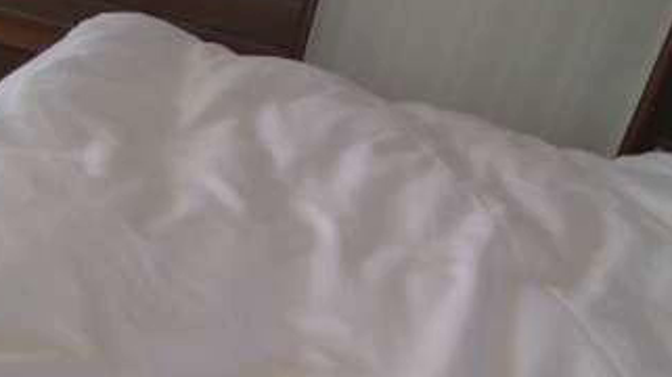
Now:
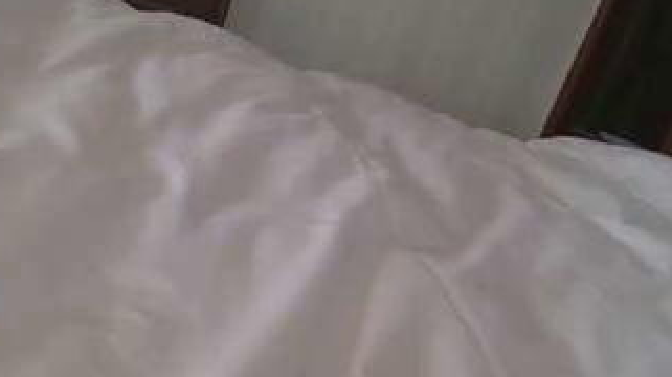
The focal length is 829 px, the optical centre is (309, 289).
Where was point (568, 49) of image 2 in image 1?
[646, 57]
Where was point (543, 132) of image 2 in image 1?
[623, 145]
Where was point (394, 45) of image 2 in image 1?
[469, 63]
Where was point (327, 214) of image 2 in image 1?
[461, 254]
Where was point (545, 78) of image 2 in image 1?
[623, 88]
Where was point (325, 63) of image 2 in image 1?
[401, 85]
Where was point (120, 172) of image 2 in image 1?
[279, 226]
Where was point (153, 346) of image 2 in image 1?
out of view
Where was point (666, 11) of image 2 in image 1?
out of view
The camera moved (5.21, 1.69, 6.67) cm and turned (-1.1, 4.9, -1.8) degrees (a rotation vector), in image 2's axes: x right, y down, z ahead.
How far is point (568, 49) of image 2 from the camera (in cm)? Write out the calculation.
In image 1: (646, 57)
Lens distortion: small
Without the rotation = (646, 57) rotated by (1.1, -4.9, 1.8) degrees = (575, 56)
Disparity in x = 575 - 568 = 7 px, too small to triangulate
Depth by eye ≈ 358.7 cm
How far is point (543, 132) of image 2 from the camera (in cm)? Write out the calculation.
In image 1: (623, 145)
Lens distortion: small
Without the rotation = (623, 145) rotated by (1.1, -4.9, 1.8) degrees = (550, 141)
Disparity in y = 141 - 132 = 9 px, too small to triangulate
Depth by eye ≈ 366.1 cm
